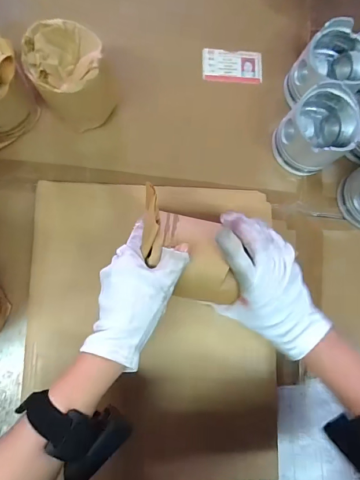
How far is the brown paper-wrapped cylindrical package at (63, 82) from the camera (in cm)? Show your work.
Edges: (75, 21), (75, 130)
True span: about 13.8 cm
Span in pixels = 130 - 21 = 109 px
Focal length: about 330 px
Depth = focal length * true span / span in pixels = 330 * 13.8 / 109 = 41.8 cm
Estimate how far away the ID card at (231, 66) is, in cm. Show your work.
Edges: (201, 64), (262, 69)
True span: about 9.3 cm
Span in pixels = sqrt((262 - 201)^2 + (69 - 64)^2) = 61 px
Depth = focal length * true span / span in pixels = 330 * 9.3 / 61 = 50.3 cm
